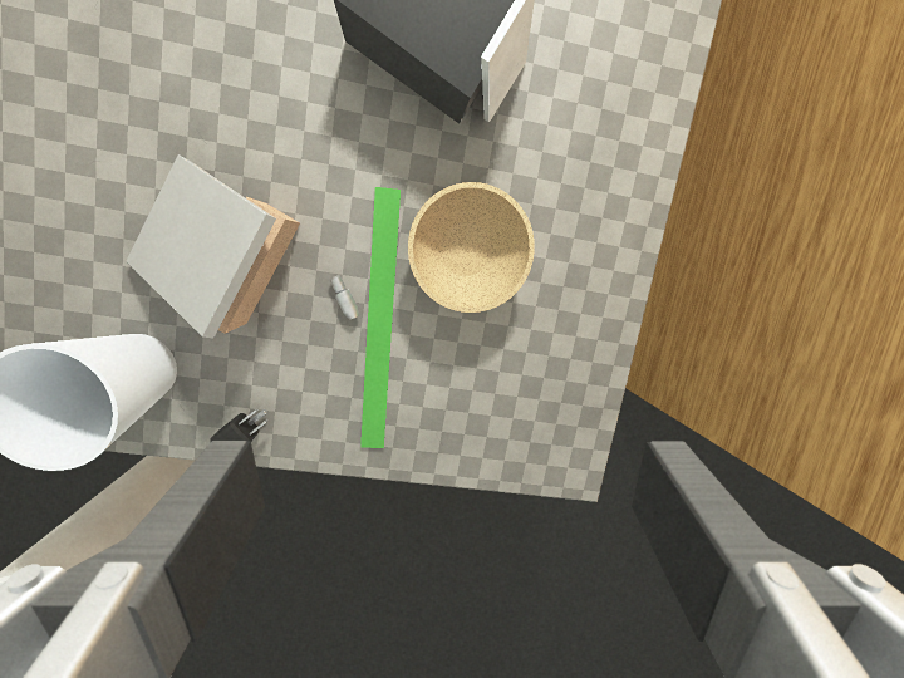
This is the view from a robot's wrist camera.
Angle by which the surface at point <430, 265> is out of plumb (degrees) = 39 degrees
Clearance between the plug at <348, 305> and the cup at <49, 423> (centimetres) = 14.7 cm
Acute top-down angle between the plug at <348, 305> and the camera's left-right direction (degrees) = 67 degrees
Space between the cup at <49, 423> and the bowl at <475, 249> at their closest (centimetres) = 21.2 cm
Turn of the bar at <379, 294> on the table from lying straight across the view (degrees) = 85 degrees
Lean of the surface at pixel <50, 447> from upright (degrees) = 7 degrees
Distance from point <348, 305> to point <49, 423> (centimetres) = 22.7 cm
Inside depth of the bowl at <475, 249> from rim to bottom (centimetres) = 3.8 cm
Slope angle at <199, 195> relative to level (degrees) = 36 degrees
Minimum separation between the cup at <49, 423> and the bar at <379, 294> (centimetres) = 16.0 cm
